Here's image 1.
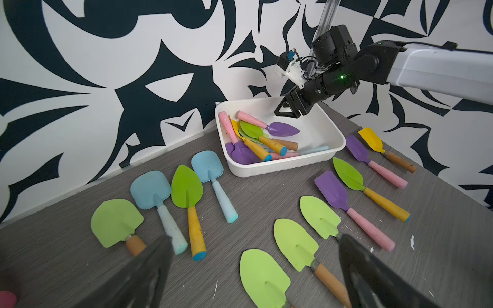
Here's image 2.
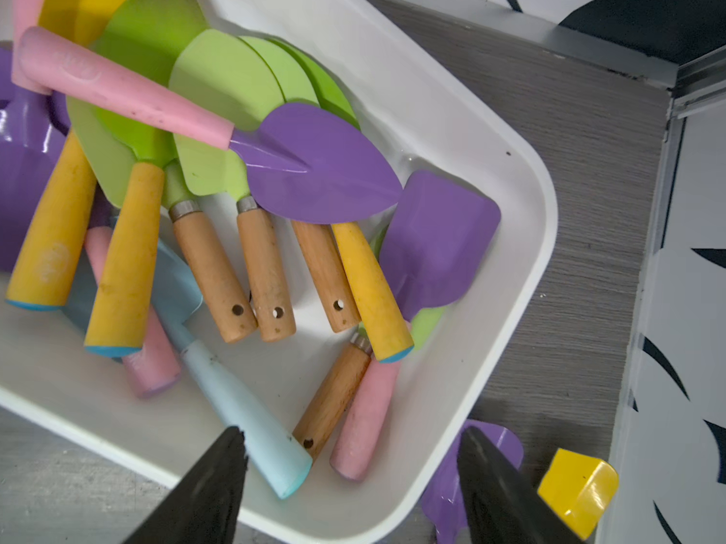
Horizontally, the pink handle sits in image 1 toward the right.
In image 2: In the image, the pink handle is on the left.
